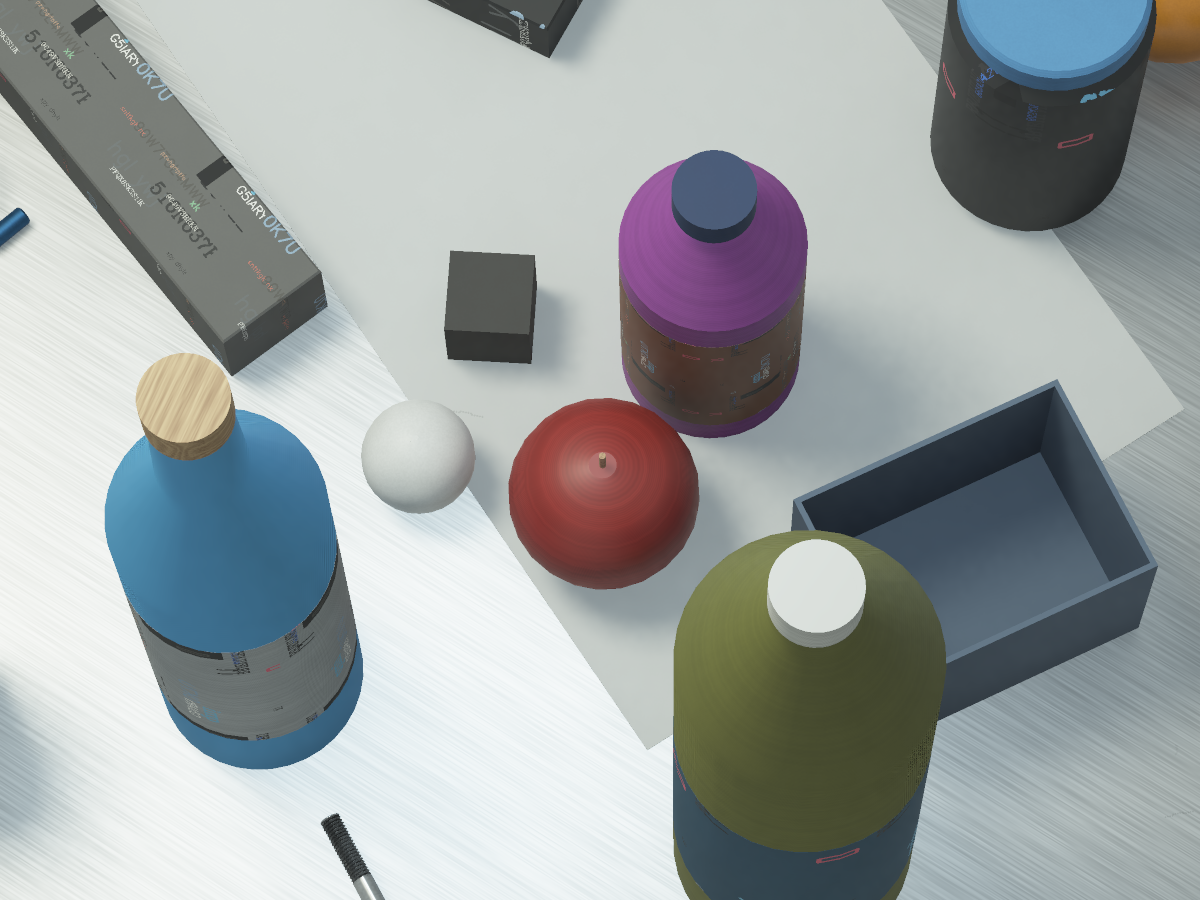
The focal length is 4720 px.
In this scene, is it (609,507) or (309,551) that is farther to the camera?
(609,507)

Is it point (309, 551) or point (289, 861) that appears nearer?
point (309, 551)

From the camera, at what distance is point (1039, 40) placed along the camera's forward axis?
168.3 centimetres

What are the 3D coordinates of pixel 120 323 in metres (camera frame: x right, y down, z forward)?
(-0.184, -0.049, 1.809)

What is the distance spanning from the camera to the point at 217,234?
1.780 m

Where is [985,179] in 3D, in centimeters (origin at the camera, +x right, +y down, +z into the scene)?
(14.5, -10.2, 177.5)

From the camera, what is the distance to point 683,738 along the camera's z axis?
1.547m

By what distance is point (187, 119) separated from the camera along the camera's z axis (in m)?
1.796

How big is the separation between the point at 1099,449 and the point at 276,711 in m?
0.335

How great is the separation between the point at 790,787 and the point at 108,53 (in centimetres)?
46.9

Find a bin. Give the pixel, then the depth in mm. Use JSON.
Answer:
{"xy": [1001, 540], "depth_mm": 1772}

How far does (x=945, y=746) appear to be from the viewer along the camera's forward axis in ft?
5.739

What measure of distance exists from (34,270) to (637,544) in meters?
0.271

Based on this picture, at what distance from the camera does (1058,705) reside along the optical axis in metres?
1.754

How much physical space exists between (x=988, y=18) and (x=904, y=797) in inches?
11.69

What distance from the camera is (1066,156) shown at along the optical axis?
1.742 meters

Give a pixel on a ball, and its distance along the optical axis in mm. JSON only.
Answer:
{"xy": [418, 456], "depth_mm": 1745}

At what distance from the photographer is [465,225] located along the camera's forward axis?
182.0 centimetres
